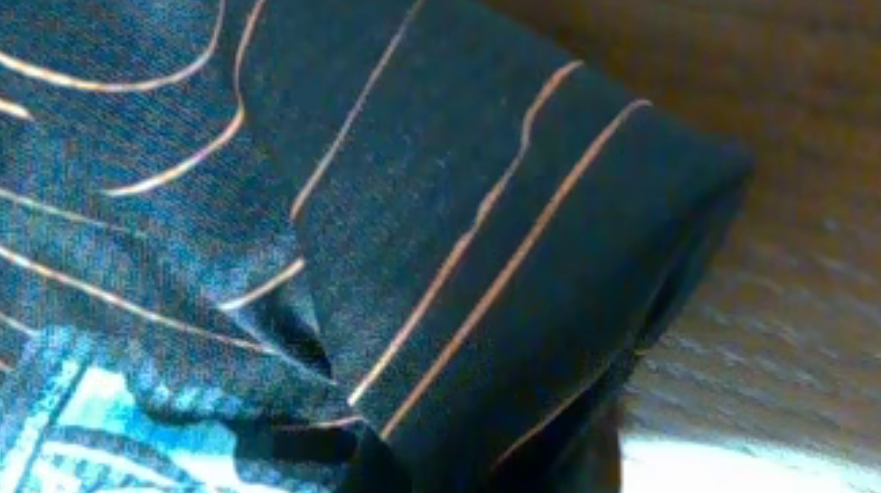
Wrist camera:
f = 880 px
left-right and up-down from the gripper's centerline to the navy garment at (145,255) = 1.4 in to the left and 0.6 in up.
